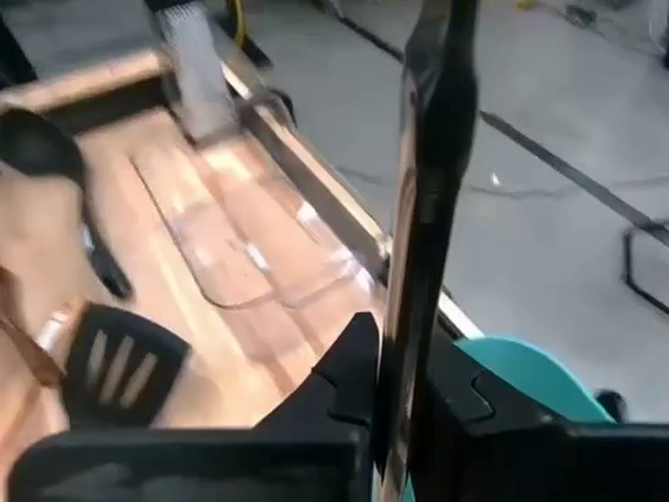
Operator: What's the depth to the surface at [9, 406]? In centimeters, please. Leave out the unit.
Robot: 39.2
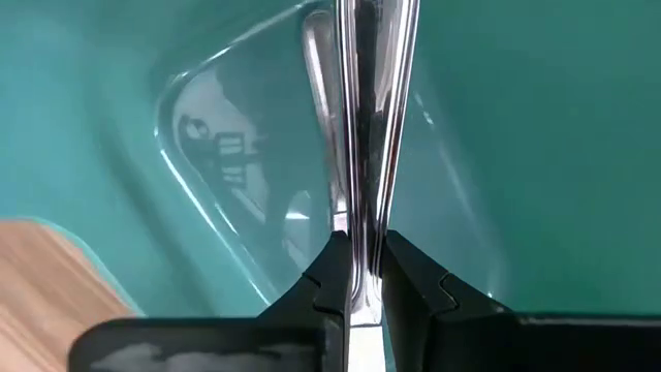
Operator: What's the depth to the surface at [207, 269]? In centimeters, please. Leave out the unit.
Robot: 17.4
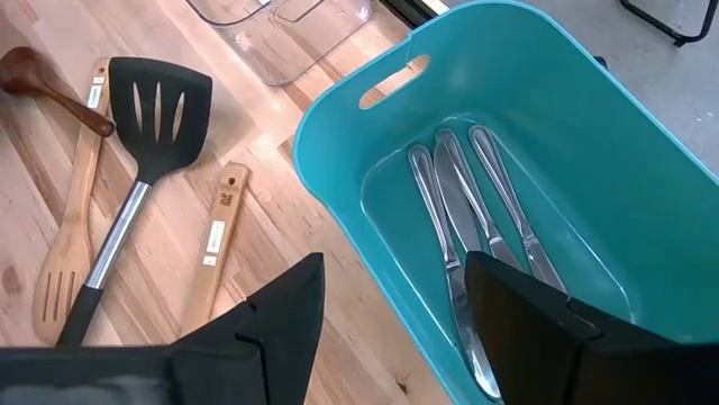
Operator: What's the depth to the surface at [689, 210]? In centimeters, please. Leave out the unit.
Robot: 21.7
